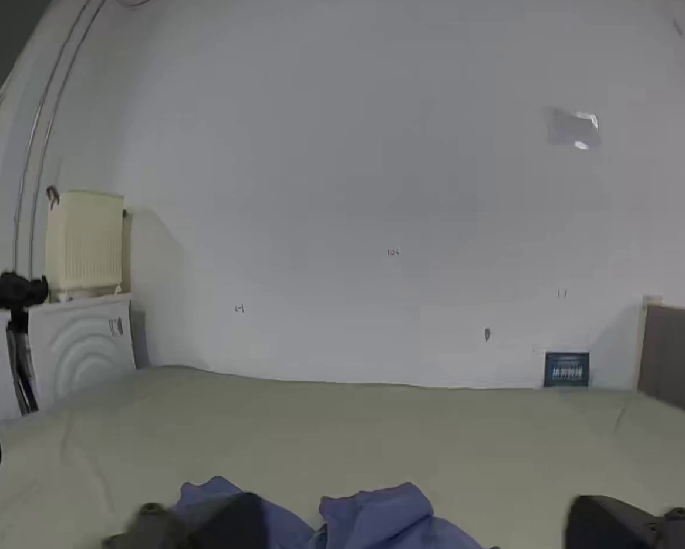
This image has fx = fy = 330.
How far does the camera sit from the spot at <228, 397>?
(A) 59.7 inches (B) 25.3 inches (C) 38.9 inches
(C) 38.9 inches
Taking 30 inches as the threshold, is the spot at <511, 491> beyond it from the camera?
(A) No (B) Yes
(A) No
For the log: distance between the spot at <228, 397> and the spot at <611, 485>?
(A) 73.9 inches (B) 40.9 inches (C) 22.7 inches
(B) 40.9 inches
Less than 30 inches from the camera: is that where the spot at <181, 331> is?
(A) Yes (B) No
(B) No
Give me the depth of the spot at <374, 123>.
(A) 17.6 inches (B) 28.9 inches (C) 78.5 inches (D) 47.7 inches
(D) 47.7 inches
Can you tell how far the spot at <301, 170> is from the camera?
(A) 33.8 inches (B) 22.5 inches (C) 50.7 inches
(C) 50.7 inches
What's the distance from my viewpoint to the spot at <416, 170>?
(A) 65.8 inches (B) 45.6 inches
(B) 45.6 inches
